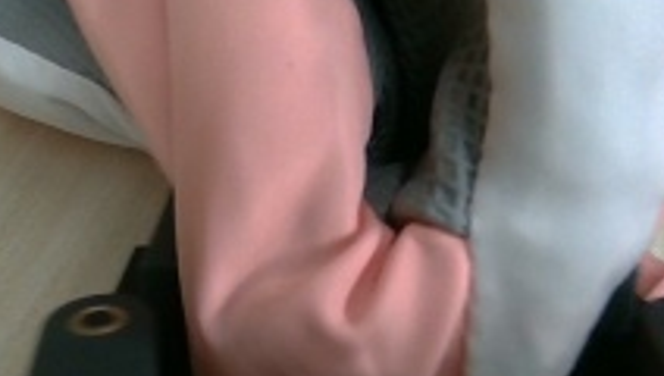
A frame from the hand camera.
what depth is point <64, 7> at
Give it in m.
That's 0.091m.
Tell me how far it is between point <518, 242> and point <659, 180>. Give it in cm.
1.5cm or so.
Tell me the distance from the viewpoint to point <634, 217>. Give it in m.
Estimated at 0.068m.
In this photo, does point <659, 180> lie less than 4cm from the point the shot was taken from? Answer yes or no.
no
